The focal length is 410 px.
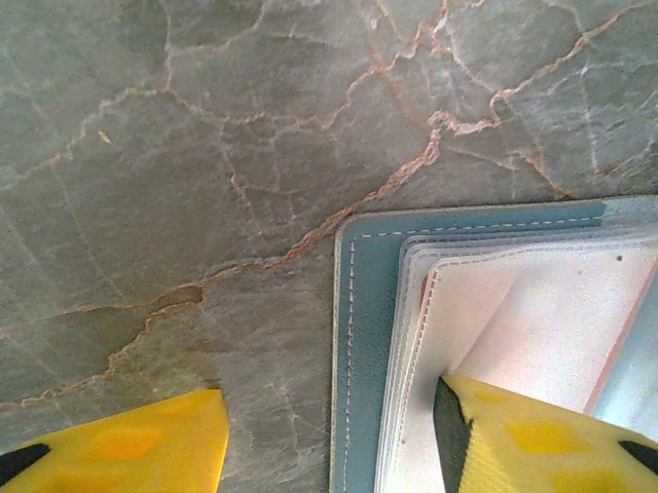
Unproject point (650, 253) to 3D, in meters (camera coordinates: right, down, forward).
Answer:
(0.073, 0.001, 0.090)

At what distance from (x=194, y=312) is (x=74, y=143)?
0.122ft

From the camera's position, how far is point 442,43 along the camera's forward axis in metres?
0.07

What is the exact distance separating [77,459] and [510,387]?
3.70 inches

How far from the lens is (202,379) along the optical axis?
9.0cm

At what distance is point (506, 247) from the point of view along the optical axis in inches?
3.27

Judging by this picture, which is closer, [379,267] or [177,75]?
[177,75]

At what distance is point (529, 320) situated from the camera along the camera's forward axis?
92 millimetres

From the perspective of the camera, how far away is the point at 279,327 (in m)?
0.09

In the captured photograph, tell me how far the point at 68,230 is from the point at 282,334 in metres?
0.05

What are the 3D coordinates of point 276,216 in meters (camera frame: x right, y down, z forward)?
(-0.009, -0.006, 0.075)

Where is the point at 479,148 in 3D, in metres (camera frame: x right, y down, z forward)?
(0.030, -0.019, 0.077)

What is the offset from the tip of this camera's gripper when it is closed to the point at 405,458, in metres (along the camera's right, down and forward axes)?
(0.021, 0.022, 0.015)

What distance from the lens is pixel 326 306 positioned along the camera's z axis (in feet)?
0.29

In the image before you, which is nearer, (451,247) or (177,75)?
(177,75)

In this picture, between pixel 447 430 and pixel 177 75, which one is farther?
pixel 447 430

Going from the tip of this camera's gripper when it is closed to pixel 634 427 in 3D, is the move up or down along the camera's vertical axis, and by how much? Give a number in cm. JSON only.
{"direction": "down", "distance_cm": 2.1}

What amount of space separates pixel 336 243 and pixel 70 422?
0.231ft

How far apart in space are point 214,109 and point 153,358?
5.3cm

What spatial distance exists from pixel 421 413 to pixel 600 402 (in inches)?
2.17

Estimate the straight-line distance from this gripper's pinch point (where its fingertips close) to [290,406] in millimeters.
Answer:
12

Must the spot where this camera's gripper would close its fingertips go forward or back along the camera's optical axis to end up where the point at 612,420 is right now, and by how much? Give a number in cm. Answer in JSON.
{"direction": "forward", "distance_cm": 2.5}

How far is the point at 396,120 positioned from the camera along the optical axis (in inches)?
2.82

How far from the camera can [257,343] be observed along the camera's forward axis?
0.289ft

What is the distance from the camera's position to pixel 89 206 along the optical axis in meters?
0.07
